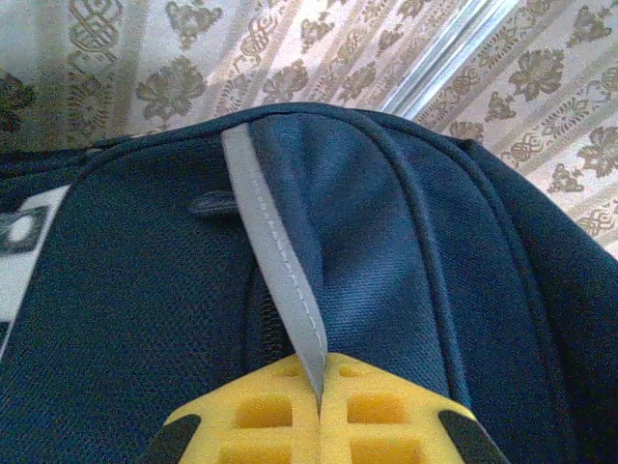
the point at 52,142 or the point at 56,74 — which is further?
the point at 52,142

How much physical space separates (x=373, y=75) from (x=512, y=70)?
0.200 meters

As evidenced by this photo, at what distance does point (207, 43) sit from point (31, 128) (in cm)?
15.3

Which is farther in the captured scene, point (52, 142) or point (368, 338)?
point (52, 142)

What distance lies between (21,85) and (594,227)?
65.9 cm

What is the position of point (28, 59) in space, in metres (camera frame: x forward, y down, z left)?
(0.244, -0.113, 0.186)

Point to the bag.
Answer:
(145, 290)

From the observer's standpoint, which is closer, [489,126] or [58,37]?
[58,37]

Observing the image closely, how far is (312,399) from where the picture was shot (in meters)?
0.068

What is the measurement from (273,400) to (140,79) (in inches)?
12.45

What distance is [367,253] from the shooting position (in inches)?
4.76

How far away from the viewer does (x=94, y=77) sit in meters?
0.283

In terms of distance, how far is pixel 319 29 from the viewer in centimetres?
38.7

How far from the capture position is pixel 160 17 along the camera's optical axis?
27.4 centimetres

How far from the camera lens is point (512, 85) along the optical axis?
0.541 metres

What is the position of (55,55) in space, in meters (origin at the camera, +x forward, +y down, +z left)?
(0.252, -0.120, 0.174)

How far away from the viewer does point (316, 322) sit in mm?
79

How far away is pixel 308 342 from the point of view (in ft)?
0.253
